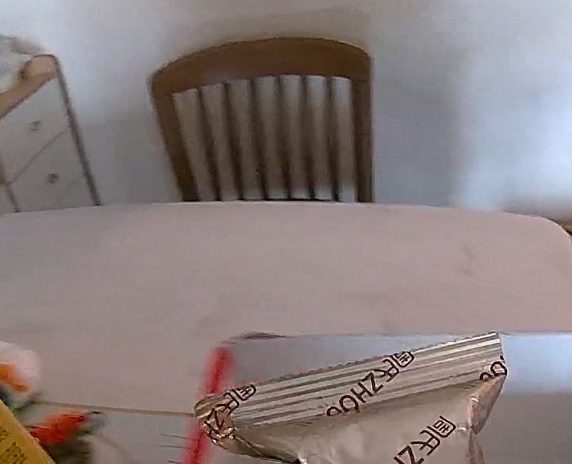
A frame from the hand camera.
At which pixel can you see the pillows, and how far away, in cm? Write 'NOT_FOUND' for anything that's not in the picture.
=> NOT_FOUND
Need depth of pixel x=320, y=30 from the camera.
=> 123.0cm
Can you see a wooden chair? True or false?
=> true
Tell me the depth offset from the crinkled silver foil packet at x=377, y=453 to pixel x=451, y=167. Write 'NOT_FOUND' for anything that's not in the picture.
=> 121.1cm
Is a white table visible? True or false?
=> true
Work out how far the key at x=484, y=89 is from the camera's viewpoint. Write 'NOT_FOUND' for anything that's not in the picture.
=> NOT_FOUND
